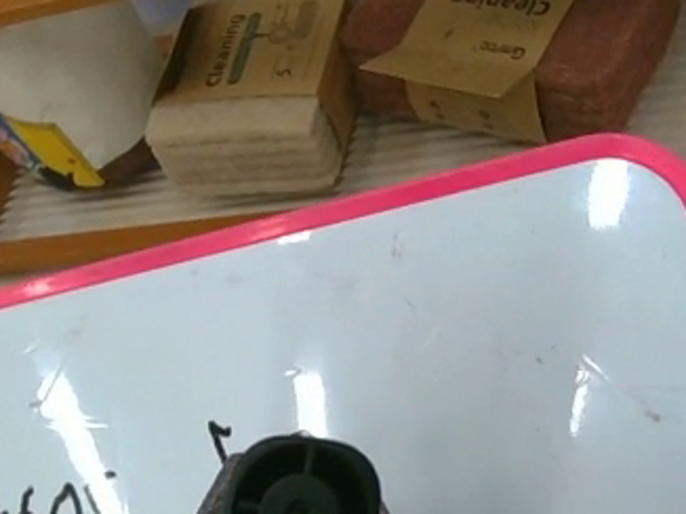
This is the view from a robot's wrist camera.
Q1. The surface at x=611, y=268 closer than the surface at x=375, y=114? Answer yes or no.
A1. yes

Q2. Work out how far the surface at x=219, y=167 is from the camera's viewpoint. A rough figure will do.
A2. around 46 cm

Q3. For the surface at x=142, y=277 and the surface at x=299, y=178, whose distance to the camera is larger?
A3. the surface at x=299, y=178

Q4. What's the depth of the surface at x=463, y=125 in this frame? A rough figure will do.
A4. around 45 cm

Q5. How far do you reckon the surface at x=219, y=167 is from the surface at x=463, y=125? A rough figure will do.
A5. around 13 cm

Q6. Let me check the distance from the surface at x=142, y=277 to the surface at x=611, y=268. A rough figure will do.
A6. around 13 cm

